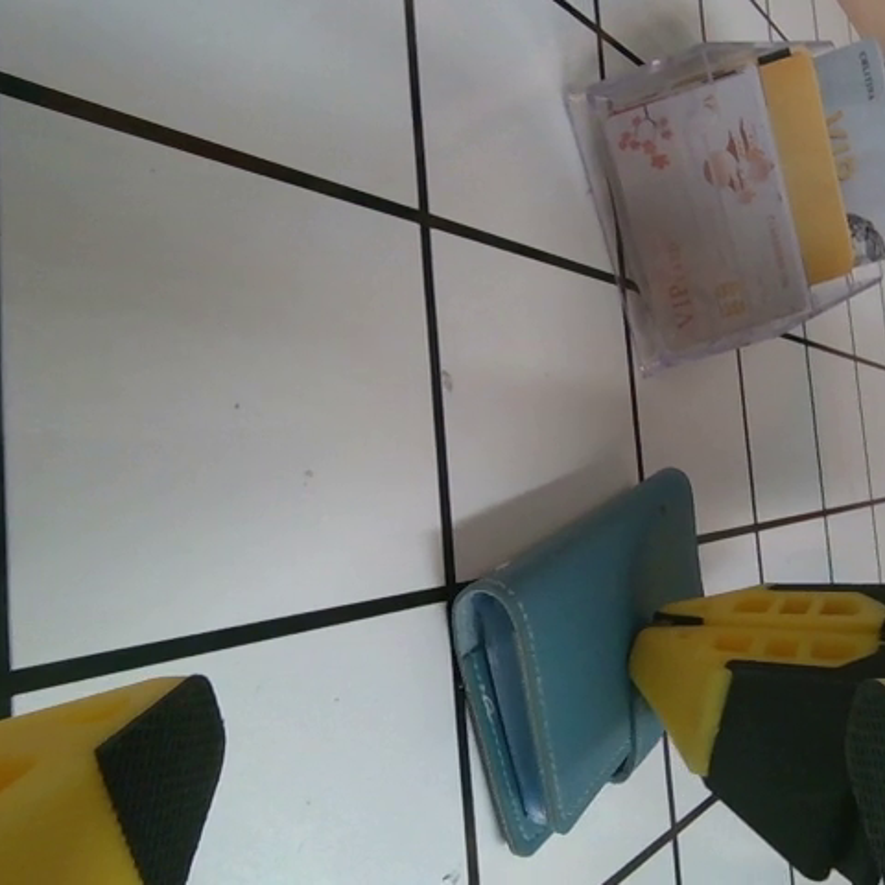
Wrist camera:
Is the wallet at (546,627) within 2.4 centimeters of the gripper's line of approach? nope
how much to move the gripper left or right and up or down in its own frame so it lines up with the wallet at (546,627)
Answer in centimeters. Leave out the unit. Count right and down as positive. (0.4, 4.8)
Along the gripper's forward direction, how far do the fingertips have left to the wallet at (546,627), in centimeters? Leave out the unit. 7.3
